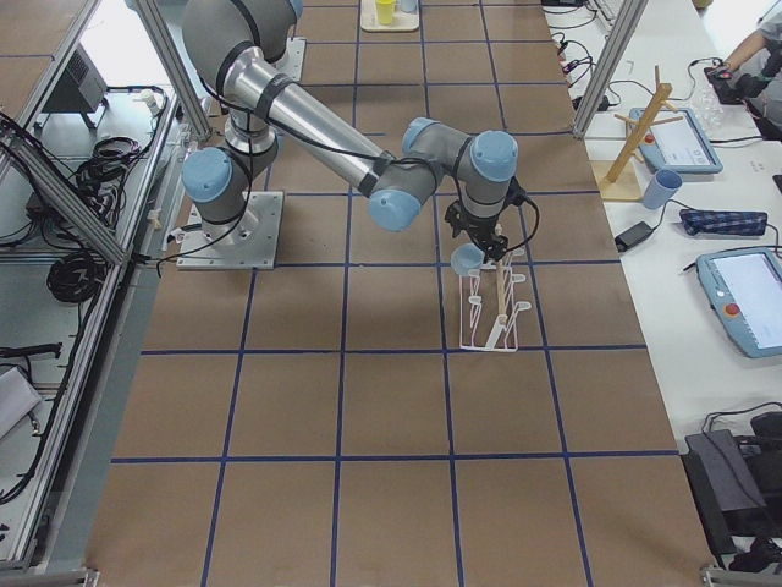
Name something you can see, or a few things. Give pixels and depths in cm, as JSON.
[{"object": "wooden cup tree stand", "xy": [624, 180], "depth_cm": 140.0}, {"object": "blue plaid pencil case", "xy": [698, 223], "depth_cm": 130.2}, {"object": "black power adapter", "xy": [643, 229], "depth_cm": 130.3}, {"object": "aluminium frame post", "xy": [627, 23], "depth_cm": 110.0}, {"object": "blue cup on desk", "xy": [664, 184], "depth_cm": 129.6}]
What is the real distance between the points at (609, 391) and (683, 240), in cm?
59.6
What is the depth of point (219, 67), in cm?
67.1
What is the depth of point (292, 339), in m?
1.082
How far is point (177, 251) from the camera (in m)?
1.196
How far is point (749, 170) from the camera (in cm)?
143.8
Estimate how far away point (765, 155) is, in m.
1.465
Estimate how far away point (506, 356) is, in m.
1.053
